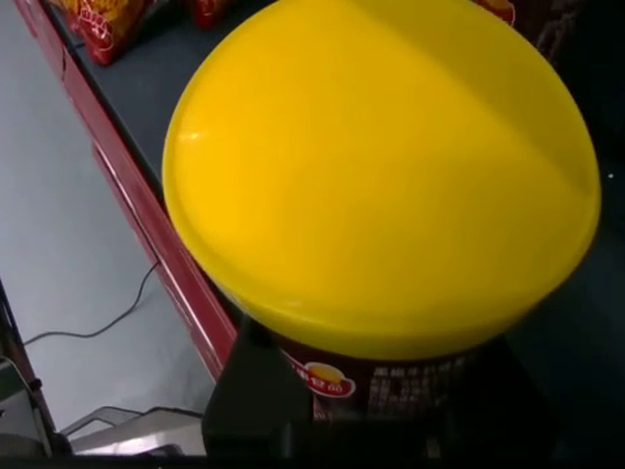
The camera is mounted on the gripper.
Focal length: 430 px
1. Does the surface at (x=205, y=382) appear deeper in the image than the surface at (x=192, y=64)?
A: Yes
B: No
A
2. How far off is the surface at (x=146, y=360) from whoever took this picture?
A: 496 mm
B: 242 mm
C: 1020 mm
C
3. what depth is the surface at (x=78, y=72) at
A: 483 mm
B: 760 mm
C: 195 mm
D: 307 mm
A
4. Which is nearer to the camera, would you say: the surface at (x=3, y=391) or the surface at (x=590, y=420)?
A: the surface at (x=590, y=420)
B: the surface at (x=3, y=391)
A
5. Checking: how far is the surface at (x=8, y=375) from my camera right now?
A: 397 mm
B: 247 mm
A
6. Calculate the distance from the surface at (x=146, y=360) to the surface at (x=8, y=375).
A: 654 mm
B: 450 mm
A
